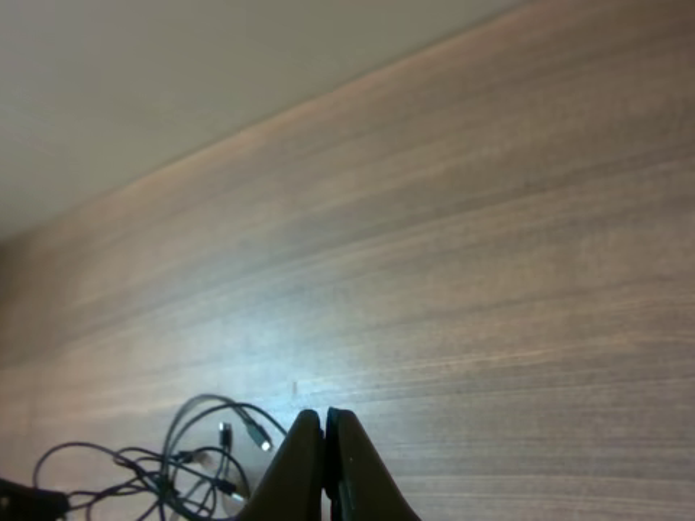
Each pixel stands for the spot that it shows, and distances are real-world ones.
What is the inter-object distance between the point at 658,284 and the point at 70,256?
0.817m

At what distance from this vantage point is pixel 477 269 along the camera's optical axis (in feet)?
1.433

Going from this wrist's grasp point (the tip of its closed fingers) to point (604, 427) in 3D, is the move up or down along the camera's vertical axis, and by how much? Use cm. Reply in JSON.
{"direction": "down", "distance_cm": 8.8}

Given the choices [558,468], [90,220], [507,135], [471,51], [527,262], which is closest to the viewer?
[558,468]

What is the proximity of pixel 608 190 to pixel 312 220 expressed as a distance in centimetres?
30.1

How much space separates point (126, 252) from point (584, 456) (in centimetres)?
64.0

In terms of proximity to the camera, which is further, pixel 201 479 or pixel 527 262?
pixel 201 479

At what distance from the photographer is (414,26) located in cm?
53.7

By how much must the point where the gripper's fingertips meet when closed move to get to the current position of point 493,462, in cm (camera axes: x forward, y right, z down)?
(28.0, 11.9, 12.5)

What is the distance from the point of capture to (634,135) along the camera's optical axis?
414mm

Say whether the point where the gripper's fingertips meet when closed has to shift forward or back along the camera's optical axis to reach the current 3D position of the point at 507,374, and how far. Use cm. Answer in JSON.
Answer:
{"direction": "forward", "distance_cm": 29.8}

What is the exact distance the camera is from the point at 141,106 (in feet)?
2.023

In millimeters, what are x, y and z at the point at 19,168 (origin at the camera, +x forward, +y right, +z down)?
(714, -518, -145)

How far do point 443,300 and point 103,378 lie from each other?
476mm

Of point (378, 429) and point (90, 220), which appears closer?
point (378, 429)

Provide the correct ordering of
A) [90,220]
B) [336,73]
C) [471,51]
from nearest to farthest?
[471,51], [336,73], [90,220]

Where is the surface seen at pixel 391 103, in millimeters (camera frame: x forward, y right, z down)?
(558, 52, -186)

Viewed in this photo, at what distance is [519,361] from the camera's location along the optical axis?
1.287ft

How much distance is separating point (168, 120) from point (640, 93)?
559 millimetres

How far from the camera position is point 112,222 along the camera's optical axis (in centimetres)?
74.9

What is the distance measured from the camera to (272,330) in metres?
0.519

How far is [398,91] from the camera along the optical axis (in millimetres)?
558

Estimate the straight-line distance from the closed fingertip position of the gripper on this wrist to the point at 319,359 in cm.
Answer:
39.2

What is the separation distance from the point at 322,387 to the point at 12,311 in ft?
2.164

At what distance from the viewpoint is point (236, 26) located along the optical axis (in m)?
0.519

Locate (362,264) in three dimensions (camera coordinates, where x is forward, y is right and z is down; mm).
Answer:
(497, 16, 4)

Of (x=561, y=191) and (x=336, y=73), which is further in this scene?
(x=336, y=73)
